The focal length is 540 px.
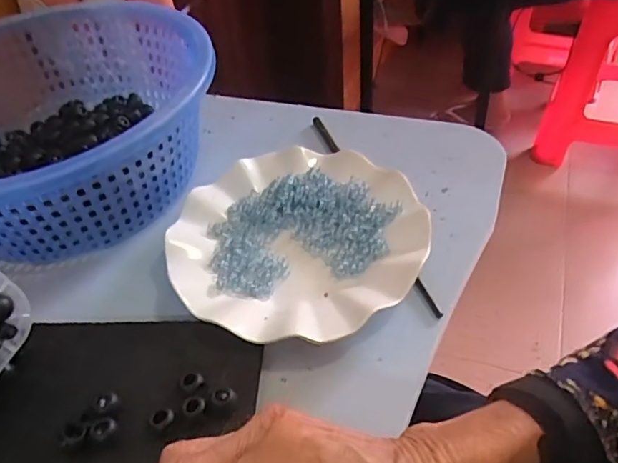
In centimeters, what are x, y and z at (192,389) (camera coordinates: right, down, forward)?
(-6.6, 9.0, 30.3)

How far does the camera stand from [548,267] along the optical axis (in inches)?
56.24

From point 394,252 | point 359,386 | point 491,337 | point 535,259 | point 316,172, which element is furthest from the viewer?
point 535,259

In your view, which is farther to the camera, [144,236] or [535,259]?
[535,259]

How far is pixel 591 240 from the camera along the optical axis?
1508mm

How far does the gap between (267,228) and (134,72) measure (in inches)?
9.85

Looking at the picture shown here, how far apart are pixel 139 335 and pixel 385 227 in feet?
0.604

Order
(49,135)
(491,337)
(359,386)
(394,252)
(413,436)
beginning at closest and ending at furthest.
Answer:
1. (413,436)
2. (359,386)
3. (394,252)
4. (49,135)
5. (491,337)

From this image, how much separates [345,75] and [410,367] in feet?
5.987

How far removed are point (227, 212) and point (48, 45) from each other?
10.78 inches

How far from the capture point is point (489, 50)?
1.675 meters

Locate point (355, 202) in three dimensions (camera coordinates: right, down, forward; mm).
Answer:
(35, -22, 408)

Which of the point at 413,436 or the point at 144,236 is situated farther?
the point at 144,236

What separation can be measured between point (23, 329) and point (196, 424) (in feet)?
0.383

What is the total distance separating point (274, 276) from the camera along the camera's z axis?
1.231 ft

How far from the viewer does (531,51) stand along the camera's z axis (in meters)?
2.068

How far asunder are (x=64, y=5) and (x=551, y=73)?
1.770 metres

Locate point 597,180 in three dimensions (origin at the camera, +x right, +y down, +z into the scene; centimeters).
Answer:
(81.2, -14.4, 153.6)

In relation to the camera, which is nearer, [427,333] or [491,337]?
[427,333]

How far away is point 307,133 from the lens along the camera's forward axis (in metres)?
0.511

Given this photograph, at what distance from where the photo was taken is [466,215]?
16.00 inches

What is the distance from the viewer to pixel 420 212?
38.7 centimetres

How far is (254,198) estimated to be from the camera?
0.426 metres
